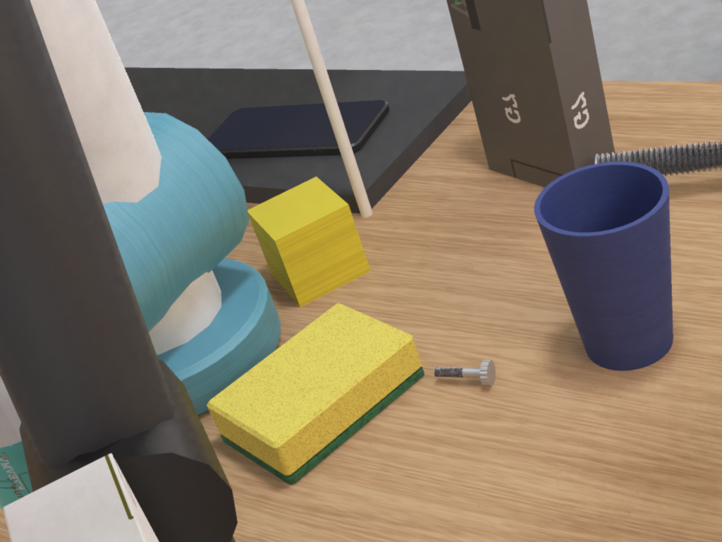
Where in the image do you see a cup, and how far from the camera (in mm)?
(615, 262), 579 mm

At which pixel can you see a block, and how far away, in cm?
[309, 241], 74.8 cm

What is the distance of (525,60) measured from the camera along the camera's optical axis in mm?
742

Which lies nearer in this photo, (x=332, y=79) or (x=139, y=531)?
(x=139, y=531)

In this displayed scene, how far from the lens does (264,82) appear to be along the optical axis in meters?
1.048

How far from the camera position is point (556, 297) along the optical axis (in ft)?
2.289

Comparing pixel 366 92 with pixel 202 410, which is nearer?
pixel 202 410

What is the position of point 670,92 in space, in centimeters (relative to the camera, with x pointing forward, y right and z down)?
(86.1, 22.7, -13.1)

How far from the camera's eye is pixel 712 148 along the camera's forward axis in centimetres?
72.5

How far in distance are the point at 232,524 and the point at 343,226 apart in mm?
328

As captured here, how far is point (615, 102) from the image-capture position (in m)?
0.871

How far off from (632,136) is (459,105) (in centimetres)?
15.6

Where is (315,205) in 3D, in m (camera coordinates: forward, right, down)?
(0.760, -0.029, -0.043)

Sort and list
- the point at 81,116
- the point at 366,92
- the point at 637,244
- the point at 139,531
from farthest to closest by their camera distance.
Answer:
the point at 366,92
the point at 81,116
the point at 637,244
the point at 139,531

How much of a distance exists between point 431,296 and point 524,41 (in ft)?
0.552

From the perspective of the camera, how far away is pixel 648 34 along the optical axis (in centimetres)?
294.8

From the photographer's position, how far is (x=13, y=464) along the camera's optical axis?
53.4 centimetres

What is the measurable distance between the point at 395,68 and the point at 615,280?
267.6cm

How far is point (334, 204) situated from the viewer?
0.754 m
